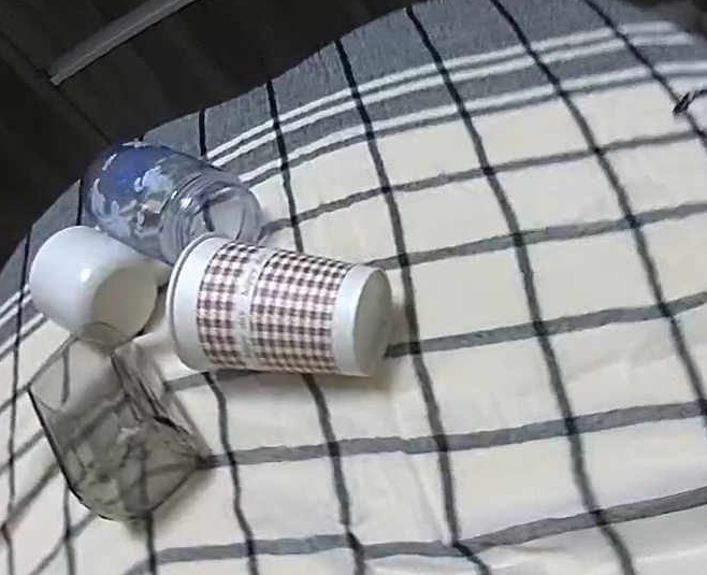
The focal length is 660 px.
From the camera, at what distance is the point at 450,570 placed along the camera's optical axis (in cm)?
25.3

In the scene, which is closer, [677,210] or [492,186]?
[677,210]

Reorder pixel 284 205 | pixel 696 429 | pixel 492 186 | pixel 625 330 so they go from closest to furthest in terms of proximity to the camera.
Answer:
1. pixel 696 429
2. pixel 625 330
3. pixel 492 186
4. pixel 284 205

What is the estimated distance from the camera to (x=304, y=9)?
94.5 centimetres

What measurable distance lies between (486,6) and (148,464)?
1.289 feet

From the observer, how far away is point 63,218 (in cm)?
54.1

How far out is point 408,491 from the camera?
0.283 meters

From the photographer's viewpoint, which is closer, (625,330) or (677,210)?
(625,330)

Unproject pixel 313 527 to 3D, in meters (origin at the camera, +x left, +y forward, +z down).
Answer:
(0.018, 0.291, 0.110)

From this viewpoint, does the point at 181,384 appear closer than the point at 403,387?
No

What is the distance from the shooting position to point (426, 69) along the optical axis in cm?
44.5

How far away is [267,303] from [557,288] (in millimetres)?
138

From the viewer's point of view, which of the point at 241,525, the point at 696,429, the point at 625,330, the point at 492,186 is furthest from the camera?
the point at 492,186

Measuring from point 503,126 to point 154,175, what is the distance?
0.682 feet

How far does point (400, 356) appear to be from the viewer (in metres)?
0.327

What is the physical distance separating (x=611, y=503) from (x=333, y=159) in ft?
0.905

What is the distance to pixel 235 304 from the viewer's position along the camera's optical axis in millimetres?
306

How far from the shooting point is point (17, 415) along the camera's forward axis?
0.426 metres

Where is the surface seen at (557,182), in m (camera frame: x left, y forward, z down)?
(-0.110, 0.348, -0.060)

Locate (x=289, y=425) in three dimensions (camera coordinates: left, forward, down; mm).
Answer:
(32, 329, 69)

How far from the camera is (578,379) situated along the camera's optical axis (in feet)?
0.922

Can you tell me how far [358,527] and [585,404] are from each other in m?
0.115

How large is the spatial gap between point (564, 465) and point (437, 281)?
0.394 feet
